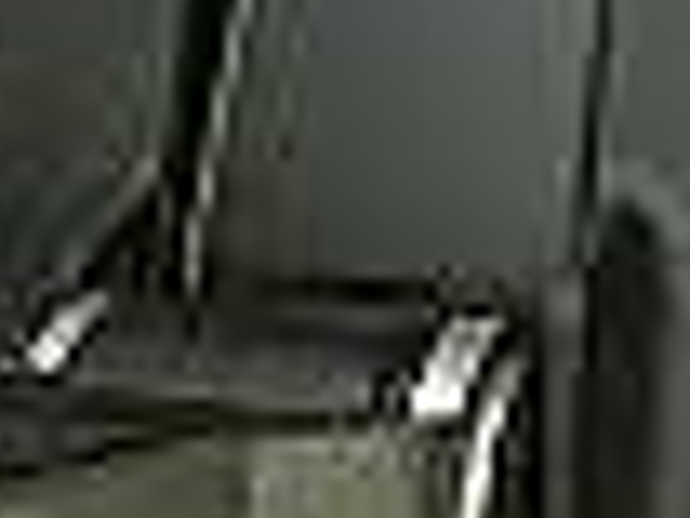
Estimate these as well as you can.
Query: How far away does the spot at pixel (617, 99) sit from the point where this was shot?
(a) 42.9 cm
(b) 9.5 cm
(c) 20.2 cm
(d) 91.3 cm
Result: (a) 42.9 cm
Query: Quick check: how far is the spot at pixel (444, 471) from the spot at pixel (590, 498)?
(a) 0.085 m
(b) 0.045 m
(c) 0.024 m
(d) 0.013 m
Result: (a) 0.085 m
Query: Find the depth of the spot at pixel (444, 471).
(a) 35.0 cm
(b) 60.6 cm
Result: (a) 35.0 cm
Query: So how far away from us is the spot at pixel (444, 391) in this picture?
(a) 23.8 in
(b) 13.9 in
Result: (b) 13.9 in
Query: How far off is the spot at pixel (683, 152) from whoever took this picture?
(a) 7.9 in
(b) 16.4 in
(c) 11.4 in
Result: (b) 16.4 in
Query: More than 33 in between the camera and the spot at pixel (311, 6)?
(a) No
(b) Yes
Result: (a) No
